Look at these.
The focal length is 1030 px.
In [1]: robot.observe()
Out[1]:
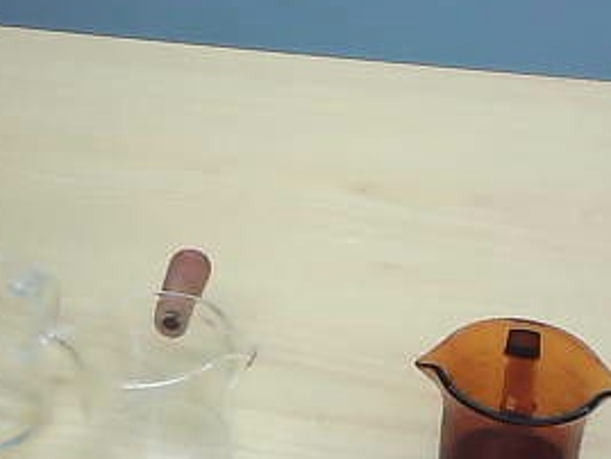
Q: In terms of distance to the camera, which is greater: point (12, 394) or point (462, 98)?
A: point (462, 98)
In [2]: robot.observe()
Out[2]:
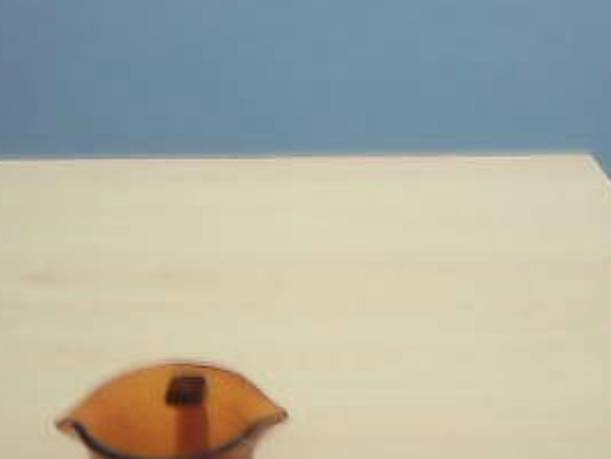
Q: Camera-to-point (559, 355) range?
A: roughly 47.6 cm
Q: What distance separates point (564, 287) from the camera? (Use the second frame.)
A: roughly 54.1 cm
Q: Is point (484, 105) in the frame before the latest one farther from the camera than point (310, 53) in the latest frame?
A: no
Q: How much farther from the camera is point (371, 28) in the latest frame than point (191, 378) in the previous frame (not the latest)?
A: 142.5 cm
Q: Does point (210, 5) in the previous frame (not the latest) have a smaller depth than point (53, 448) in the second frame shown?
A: no
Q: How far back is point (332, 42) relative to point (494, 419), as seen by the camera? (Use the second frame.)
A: roughly 144.3 cm
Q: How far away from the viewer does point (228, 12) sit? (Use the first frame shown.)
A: roughly 79.8 cm
